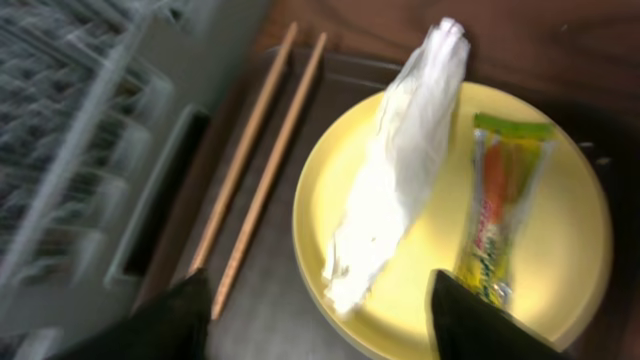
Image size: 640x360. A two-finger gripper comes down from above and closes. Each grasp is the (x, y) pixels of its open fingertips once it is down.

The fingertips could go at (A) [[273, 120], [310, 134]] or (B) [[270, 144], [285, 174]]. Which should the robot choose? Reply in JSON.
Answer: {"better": "A", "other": "slips"}

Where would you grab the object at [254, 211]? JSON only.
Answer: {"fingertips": [[271, 132], [303, 142]]}

